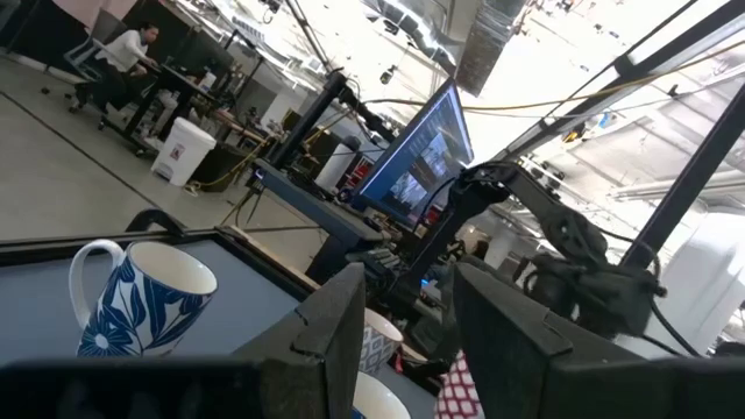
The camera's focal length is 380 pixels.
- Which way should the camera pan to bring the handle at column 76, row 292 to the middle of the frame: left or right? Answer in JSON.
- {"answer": "left"}
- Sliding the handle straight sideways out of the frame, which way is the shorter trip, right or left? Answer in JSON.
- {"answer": "left"}
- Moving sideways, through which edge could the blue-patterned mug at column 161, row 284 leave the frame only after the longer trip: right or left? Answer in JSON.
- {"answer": "right"}
